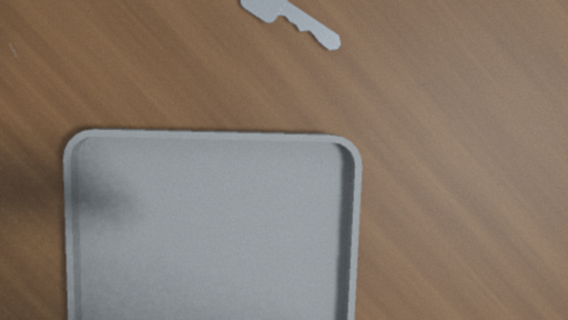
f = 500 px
What's the camera depth reading for the tray seen at <212, 242> in centimeters? Answer: Looking through the camera, the tray seen at <212, 242> is about 24.9 cm away.
What is the depth value of the key seen at <279, 5> in centimeters? Answer: The distance from the camera to the key seen at <279, 5> is 23.6 cm.
How far into the scene is the spot at pixel <110, 149>, counting from the camera in centimeters? Answer: From the viewpoint of this photo, the spot at pixel <110, 149> is 24.1 cm away.
what depth is the spot at pixel <148, 71> at
[centimeters] Answer: The spot at pixel <148, 71> is at a depth of 24.0 cm.
